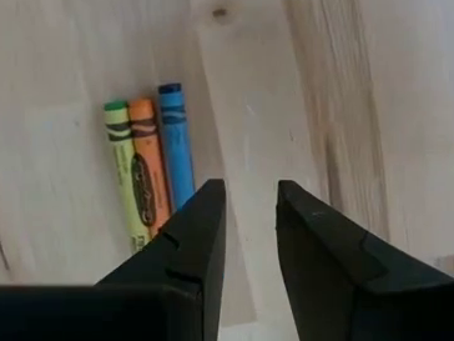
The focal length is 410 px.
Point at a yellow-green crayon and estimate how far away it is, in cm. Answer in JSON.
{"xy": [117, 121], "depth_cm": 14.2}
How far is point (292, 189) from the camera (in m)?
0.100
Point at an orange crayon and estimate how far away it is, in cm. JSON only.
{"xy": [149, 163], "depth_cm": 14.5}
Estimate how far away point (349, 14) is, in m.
0.141
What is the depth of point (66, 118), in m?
0.150
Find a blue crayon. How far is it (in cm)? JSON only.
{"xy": [170, 93], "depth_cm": 14.1}
